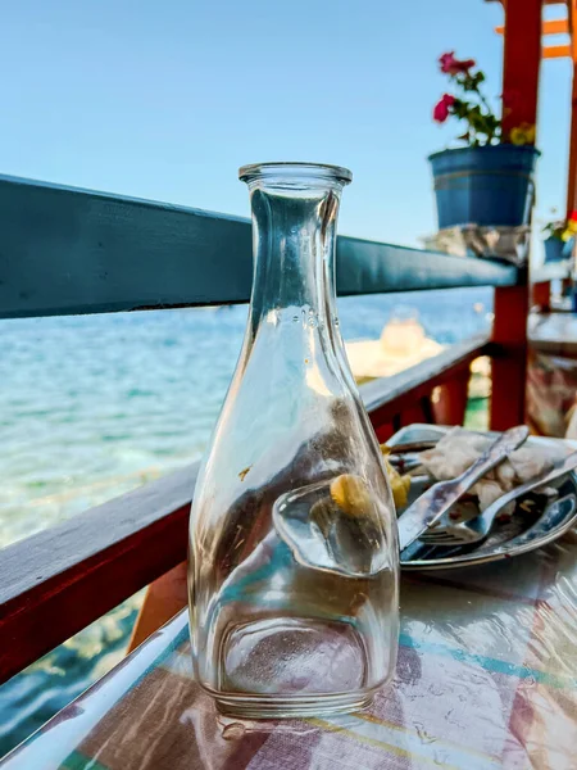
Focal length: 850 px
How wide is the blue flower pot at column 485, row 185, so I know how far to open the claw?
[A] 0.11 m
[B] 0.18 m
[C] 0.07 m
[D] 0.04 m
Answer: B
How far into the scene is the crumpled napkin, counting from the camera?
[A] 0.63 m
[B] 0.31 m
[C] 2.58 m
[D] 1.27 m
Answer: A
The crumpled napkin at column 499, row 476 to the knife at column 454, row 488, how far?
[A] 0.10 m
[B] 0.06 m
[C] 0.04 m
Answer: B
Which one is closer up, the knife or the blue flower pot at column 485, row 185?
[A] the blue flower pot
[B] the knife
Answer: B
